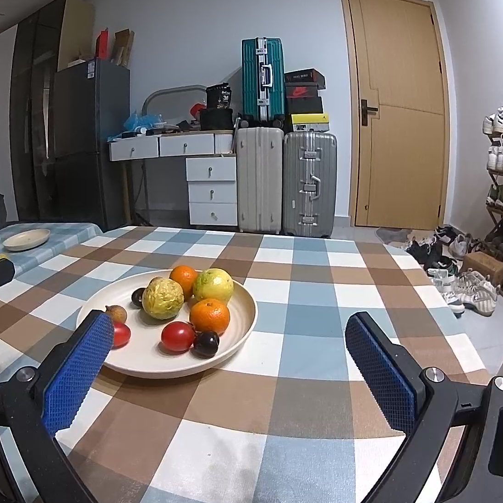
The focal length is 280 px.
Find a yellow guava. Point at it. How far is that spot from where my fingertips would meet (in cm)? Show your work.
Where the fingertips would meet: at (231, 313), depth ≈ 12.9 cm
Yellow guava: at (163, 298), depth ≈ 31.6 cm
Forward = object depth - fingertip depth = 31.6 - 12.9 = 18.7 cm
Right of the fingertips ≈ -7.8 cm
Down from the fingertips ≈ 3.6 cm
Distance = sqrt(forward^2 + right^2 + down^2) = sqrt(18.7^2 + (-7.8)^2 + 3.6^2) = 20.6 cm
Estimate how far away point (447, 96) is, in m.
2.072
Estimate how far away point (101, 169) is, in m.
2.274
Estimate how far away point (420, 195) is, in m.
2.485
